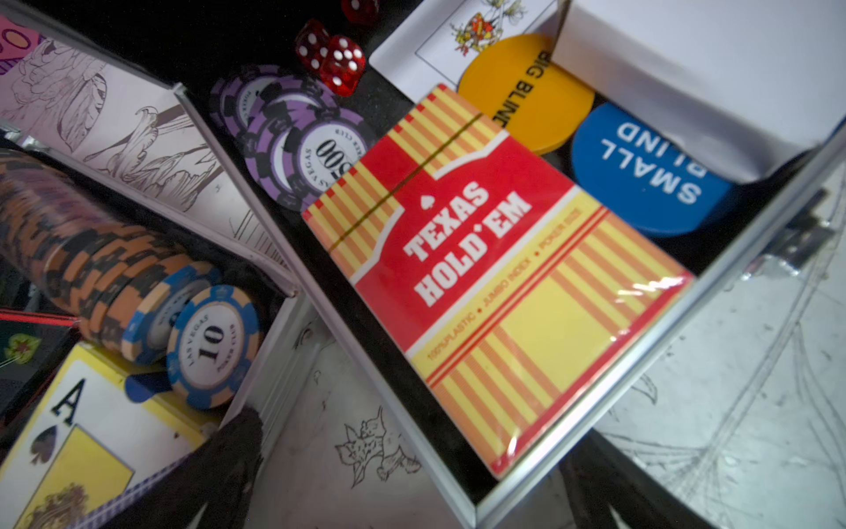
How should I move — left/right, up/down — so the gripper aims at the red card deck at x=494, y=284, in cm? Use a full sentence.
For the TCP to aim directly at the red card deck at x=494, y=284, the required in-plane correction is 2.1 centimeters right and 5.0 centimeters up.

